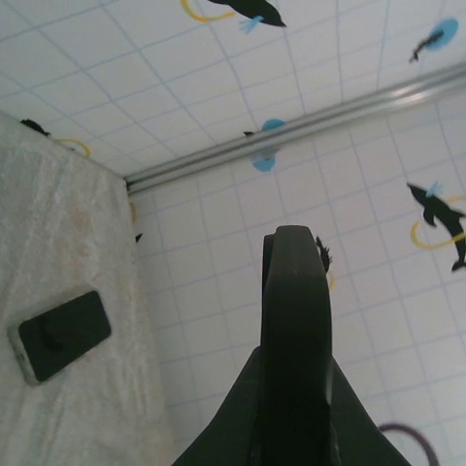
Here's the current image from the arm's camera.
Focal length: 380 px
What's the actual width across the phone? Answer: around 2.7 inches
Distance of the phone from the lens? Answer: around 17.1 inches
